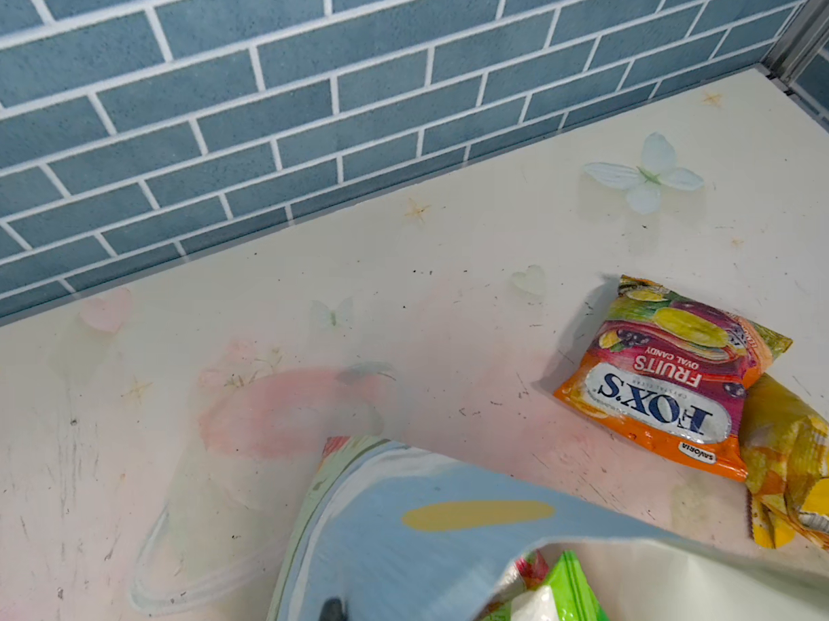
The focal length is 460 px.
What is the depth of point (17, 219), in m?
0.408
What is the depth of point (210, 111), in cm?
38.7
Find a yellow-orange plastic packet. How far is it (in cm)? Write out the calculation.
Position in the image: (673, 360)
Edge pixels: (644, 447), (702, 303)
Size in the image = sqrt((702 - 644)**2 + (447 - 303)**2) = 155 px
Real size ~ 12.5 cm
Distance from the camera = focal length * real size / size in the image = 460 * 12.5 / 155 = 37.1 cm
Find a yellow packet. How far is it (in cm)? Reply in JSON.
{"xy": [805, 481], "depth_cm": 29.8}
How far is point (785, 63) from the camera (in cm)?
56.9
